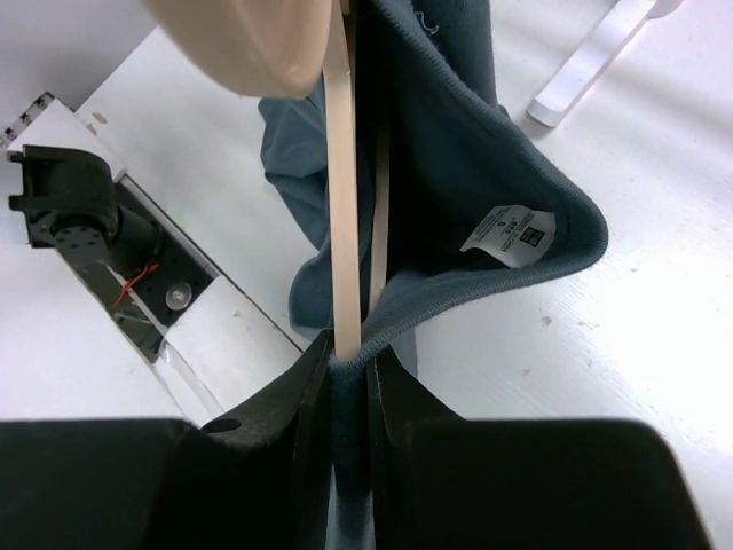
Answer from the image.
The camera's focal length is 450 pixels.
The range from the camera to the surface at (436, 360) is 39.5 cm.
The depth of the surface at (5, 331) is 53.2 cm.
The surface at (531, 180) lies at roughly 14.3 cm from the camera.
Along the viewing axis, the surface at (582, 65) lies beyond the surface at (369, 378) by 31.7 cm.
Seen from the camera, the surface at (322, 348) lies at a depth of 12.4 cm.
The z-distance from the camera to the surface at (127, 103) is 58.9 cm.
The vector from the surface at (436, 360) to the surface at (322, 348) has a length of 28.5 cm.
